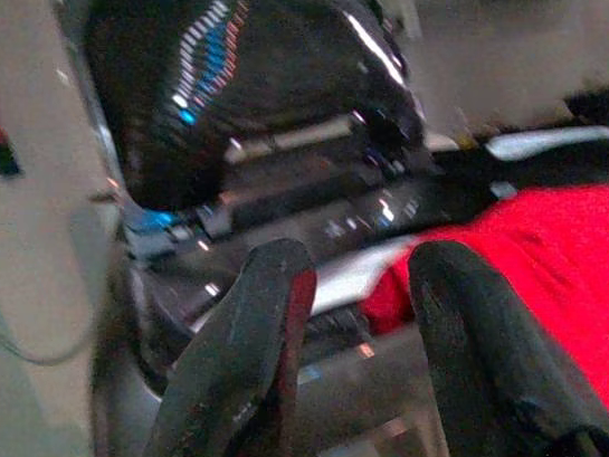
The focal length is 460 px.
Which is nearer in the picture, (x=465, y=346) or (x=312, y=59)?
(x=465, y=346)

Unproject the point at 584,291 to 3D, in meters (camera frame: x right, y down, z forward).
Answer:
(0.184, 0.041, 0.293)

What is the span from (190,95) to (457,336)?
53.9cm

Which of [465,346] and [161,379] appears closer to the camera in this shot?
[465,346]

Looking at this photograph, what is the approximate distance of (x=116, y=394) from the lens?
0.27m

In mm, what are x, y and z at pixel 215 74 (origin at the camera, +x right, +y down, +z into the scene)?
(-110, -190, 560)

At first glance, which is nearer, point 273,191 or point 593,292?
point 593,292

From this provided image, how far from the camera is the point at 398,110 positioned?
26.79 inches

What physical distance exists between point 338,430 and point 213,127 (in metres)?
0.40

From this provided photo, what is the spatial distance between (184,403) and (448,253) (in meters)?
0.05

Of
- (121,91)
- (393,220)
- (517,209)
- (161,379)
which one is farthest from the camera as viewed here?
(393,220)

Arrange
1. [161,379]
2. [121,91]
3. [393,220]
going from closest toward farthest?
[161,379] → [121,91] → [393,220]

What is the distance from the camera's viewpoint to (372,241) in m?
0.72

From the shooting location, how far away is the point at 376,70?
627 millimetres

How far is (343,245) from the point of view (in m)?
0.71

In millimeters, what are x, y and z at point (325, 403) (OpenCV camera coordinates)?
(12, 103, 272)

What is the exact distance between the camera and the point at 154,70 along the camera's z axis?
0.55 m

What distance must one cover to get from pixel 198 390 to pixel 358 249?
667mm

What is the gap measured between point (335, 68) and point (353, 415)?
46.4 centimetres

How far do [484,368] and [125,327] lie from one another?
0.30 m

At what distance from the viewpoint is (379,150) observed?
2.408 feet

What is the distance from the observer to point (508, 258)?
0.31 metres

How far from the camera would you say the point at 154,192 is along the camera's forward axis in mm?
584
